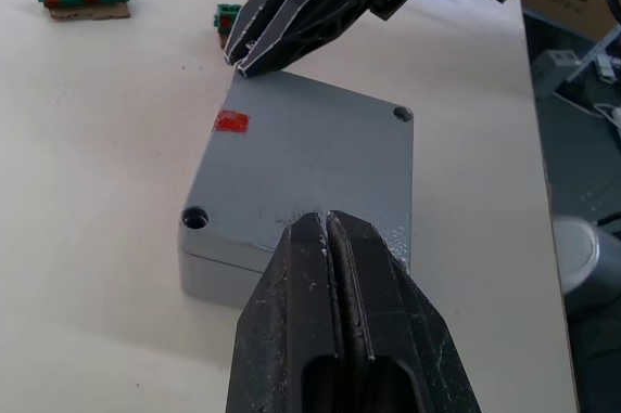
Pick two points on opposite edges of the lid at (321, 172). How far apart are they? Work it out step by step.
Actual span ≈ 7.2 cm
Opposite edges: (199, 169), (411, 175)
Span in pixels = √((411 − 199)² + (175 − 169)²) = 212 px
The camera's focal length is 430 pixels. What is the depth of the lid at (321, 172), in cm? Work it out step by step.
Distance = focal length × actual span / span in pixels = 430 × 7.2 / 212 = 14.6 cm
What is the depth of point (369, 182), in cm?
14.3
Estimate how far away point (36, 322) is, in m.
0.15
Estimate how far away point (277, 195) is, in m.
0.13
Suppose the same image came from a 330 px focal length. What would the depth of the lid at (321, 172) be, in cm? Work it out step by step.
Distance = focal length × actual span / span in pixels = 330 × 7.2 / 212 = 11.2 cm
